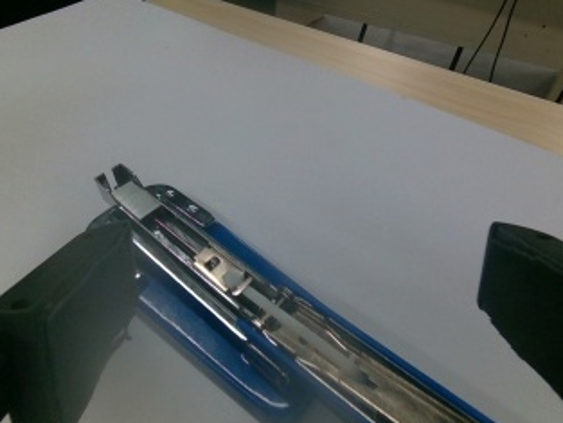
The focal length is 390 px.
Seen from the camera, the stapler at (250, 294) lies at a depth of 0.144 m.
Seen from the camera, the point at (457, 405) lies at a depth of 0.113 m.
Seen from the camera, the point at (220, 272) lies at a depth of 0.151 m.
